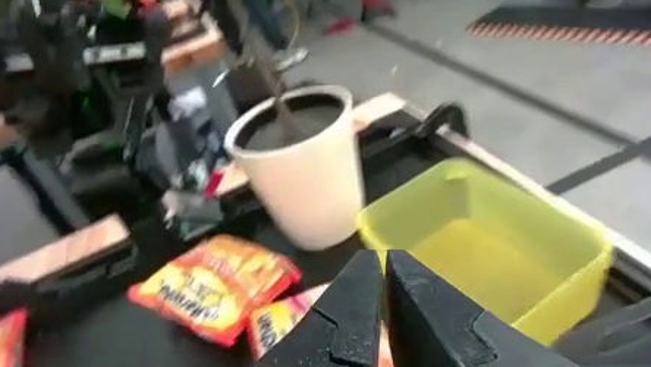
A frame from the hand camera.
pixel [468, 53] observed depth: 3.00 m
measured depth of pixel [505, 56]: 2.81 m
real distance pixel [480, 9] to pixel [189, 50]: 2.80 m
